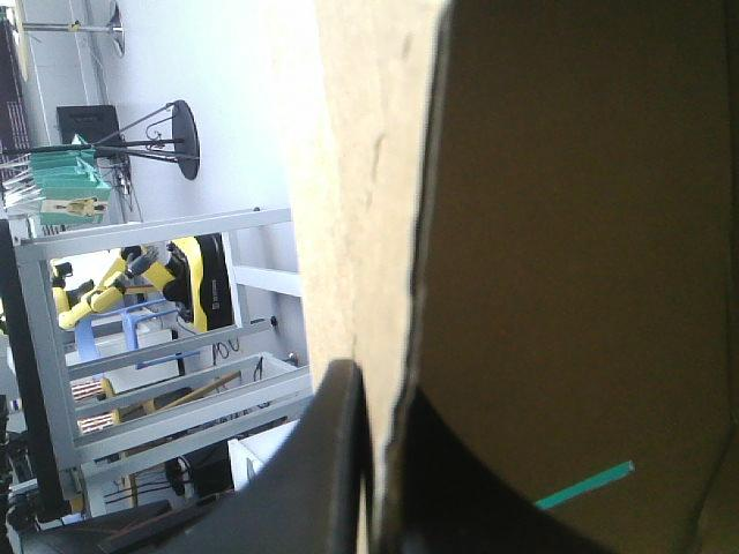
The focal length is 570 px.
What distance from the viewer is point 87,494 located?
5.137 feet

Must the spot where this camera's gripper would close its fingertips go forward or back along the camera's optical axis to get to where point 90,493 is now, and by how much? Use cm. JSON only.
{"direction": "forward", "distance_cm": 146.5}

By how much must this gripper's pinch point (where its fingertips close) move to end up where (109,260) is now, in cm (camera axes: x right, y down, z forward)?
(-152.9, 3.7, 331.4)

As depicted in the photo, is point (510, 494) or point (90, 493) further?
point (90, 493)

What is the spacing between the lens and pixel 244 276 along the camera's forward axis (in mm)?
3260

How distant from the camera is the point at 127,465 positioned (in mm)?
1722

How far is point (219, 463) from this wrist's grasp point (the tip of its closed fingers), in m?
2.121

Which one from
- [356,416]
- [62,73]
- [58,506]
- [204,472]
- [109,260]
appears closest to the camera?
[356,416]

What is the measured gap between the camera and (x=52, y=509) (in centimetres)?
146.2

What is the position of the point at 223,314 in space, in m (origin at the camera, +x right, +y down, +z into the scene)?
(-0.858, 0.400, 3.466)

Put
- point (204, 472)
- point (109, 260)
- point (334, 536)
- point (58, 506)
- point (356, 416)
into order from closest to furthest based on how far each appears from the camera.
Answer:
point (334, 536) → point (356, 416) → point (58, 506) → point (204, 472) → point (109, 260)

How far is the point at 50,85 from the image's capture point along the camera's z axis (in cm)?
459.7

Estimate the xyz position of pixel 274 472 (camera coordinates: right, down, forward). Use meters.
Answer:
(-0.012, 0.030, 0.076)

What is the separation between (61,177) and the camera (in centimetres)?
328.2

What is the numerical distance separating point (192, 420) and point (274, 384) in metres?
0.333

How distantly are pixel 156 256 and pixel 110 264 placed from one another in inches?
10.27

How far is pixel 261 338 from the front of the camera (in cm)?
329.7

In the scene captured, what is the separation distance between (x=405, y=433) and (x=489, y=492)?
18 mm

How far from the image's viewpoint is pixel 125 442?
1.693 metres

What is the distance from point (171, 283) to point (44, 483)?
2.137 metres

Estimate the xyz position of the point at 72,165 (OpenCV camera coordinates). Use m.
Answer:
(-1.706, -0.486, 3.359)

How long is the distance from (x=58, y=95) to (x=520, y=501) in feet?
17.534

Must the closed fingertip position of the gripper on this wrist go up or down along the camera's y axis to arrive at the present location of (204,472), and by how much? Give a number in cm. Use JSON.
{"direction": "down", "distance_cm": 75.1}

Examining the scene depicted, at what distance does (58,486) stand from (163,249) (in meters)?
2.184

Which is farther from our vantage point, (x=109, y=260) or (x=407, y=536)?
(x=109, y=260)

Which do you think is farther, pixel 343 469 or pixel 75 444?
pixel 75 444

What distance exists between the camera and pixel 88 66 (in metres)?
4.783
